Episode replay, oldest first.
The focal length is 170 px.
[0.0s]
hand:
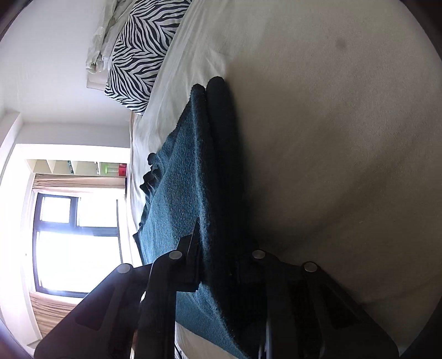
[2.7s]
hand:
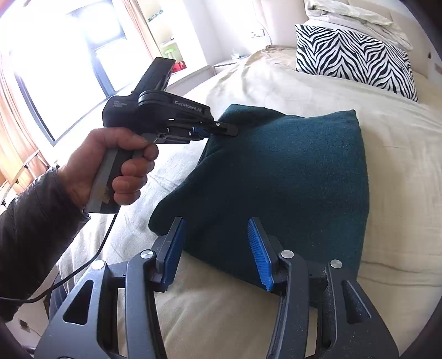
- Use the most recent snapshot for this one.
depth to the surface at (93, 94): 145.1 centimetres
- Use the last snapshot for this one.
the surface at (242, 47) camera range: 159.7 centimetres
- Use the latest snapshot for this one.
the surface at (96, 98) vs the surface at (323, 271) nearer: the surface at (323, 271)
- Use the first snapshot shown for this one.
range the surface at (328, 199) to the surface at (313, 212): 1.2 centimetres
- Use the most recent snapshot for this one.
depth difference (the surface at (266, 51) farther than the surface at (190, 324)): 101.5 centimetres
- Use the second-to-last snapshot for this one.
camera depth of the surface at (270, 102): 10.6 centimetres
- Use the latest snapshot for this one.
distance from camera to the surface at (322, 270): 6.3 centimetres
